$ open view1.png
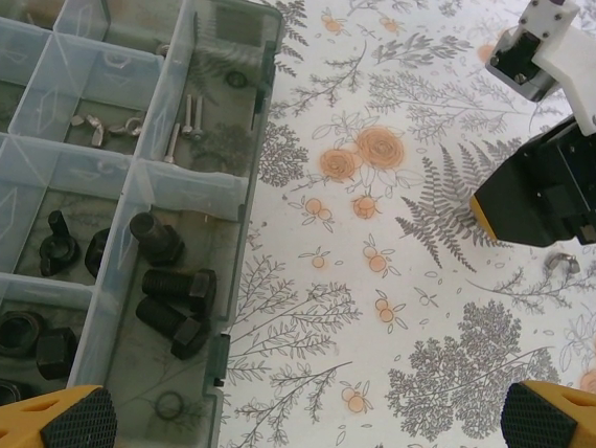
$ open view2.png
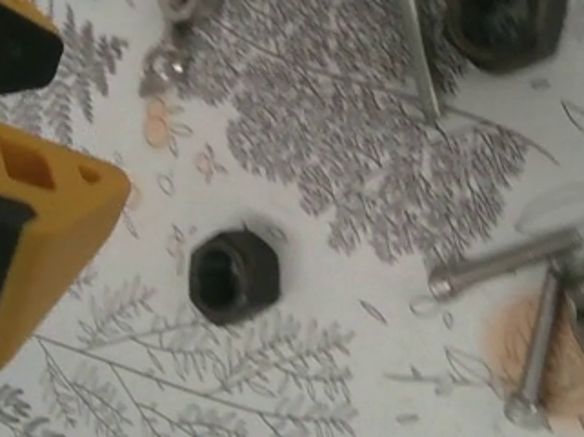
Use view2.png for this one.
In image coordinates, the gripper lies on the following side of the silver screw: left.
